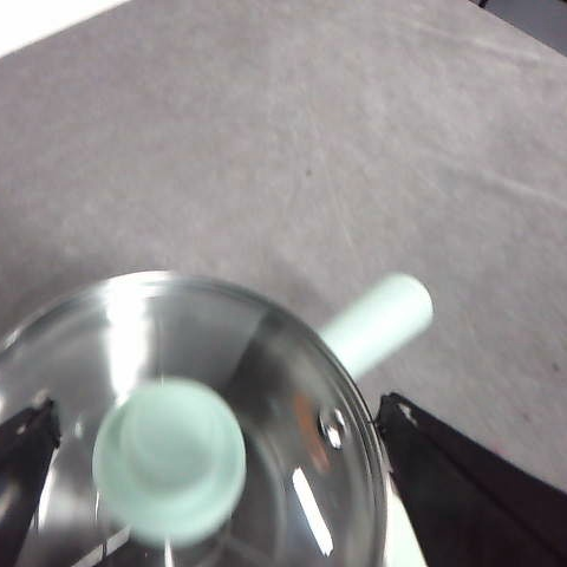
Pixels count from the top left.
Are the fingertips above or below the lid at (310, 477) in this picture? above
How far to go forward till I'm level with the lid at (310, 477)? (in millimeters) 63 millimeters
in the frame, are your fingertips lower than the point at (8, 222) yes
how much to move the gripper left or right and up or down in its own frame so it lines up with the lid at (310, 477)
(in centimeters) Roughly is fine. right by 3 centimeters, down by 7 centimeters
